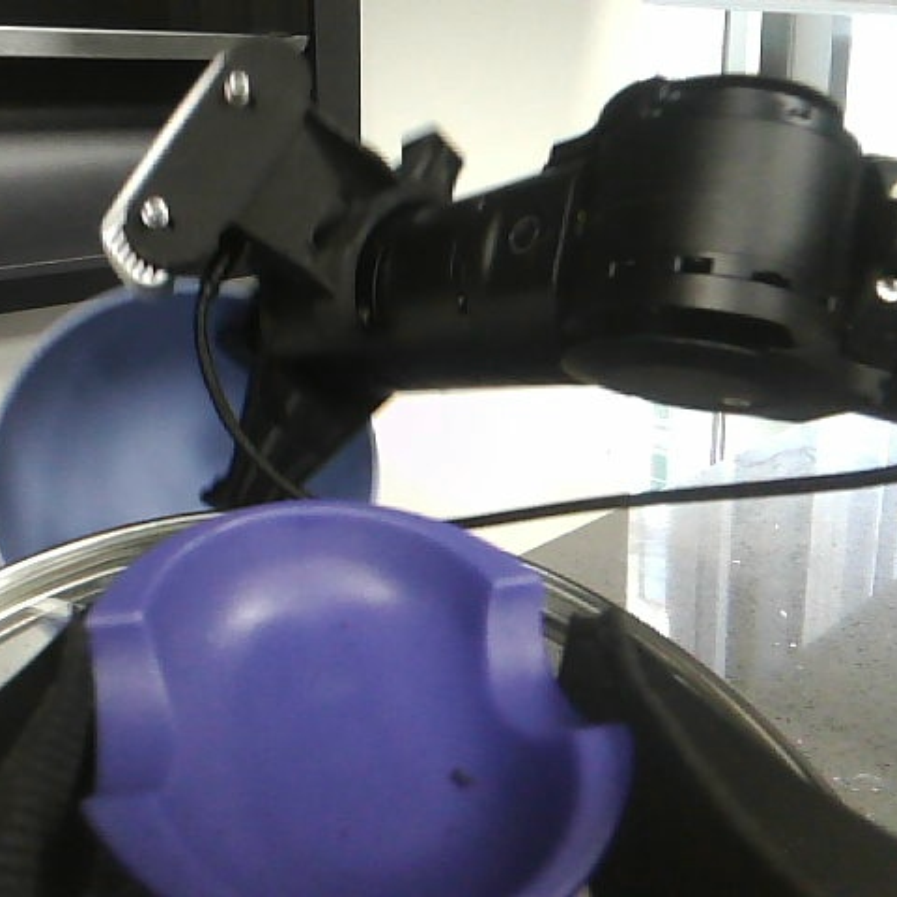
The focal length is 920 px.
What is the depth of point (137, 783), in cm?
9.3
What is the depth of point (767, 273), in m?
0.18
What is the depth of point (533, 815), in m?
0.10
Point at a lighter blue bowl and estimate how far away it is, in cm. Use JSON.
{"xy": [111, 430], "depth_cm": 34.5}
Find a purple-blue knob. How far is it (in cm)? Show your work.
Location: (352, 711)
Edges: (96, 699), (567, 699)
Size in the image = 567 − 96 = 471 px
Real size ≈ 5.3 cm
Distance = focal length × real size ÷ size in the image = 920 × 5.3 ÷ 471 = 10.4 cm
